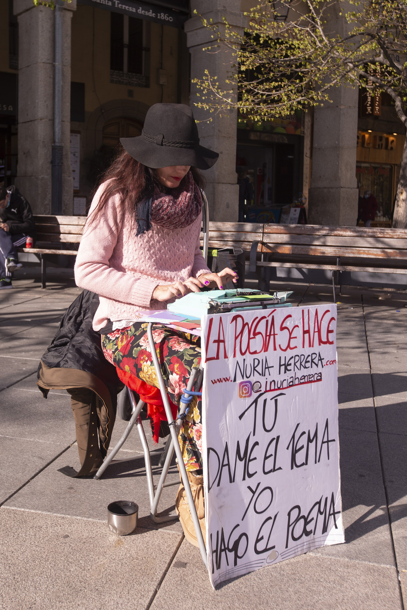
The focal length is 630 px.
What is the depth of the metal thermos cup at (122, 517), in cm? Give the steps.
Endpoints: (122, 500), (122, 535)
Physical size ~ 14.6 cm
Size in pixels = 535 - 500 = 35 px
Distance from the camera = focal length * physical size / size in pixels = 630 * 14.6 / 35 = 262.8 cm
